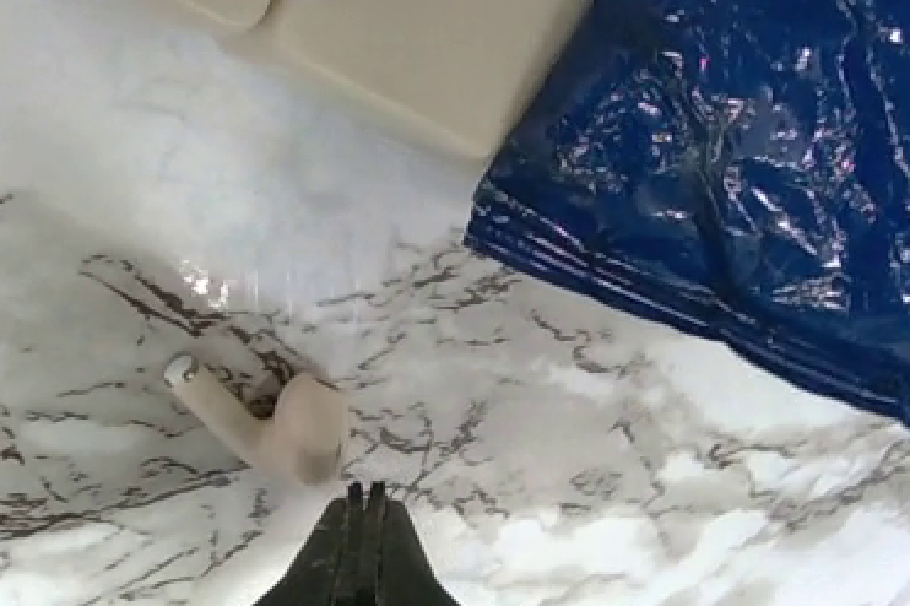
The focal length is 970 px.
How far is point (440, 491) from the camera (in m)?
0.185
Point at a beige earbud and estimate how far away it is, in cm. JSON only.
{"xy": [298, 445], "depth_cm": 14.9}
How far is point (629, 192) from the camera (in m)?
0.125
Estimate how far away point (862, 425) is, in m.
0.247
